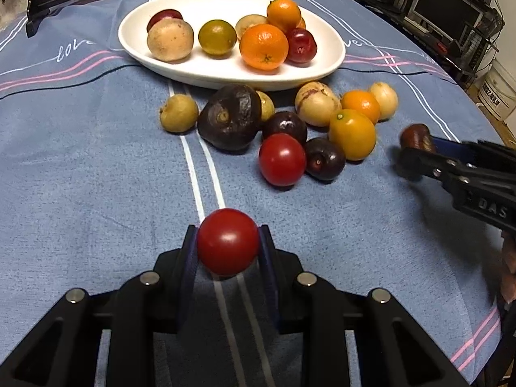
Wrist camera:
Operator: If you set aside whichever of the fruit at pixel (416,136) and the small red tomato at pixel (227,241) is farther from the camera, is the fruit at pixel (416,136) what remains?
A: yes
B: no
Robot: B
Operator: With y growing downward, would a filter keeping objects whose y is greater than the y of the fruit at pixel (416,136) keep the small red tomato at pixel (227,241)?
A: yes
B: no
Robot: A
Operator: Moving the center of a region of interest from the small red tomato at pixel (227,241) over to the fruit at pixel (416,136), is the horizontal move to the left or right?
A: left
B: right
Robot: B
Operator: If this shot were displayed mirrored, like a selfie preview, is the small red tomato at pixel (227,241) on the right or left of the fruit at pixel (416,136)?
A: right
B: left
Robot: A
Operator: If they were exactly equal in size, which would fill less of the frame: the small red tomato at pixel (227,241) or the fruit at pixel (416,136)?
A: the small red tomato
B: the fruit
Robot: B
